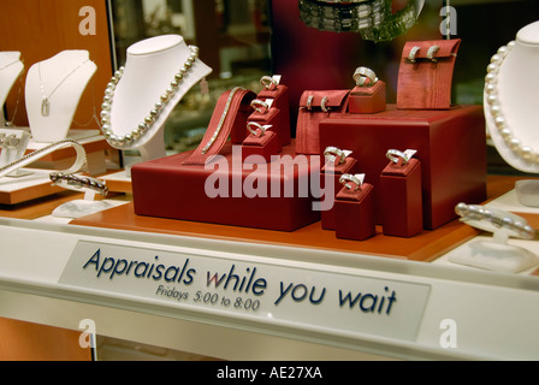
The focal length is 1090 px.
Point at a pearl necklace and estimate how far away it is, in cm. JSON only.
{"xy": [498, 111], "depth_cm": 102.9}
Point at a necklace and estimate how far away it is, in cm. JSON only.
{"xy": [153, 111], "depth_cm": 121.6}
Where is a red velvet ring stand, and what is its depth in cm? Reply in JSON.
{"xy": [401, 199], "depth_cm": 98.6}
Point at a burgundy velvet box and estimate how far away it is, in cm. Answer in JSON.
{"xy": [235, 189], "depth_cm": 106.9}
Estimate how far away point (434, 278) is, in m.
0.925
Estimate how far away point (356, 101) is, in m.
1.077
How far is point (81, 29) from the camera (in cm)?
145.9
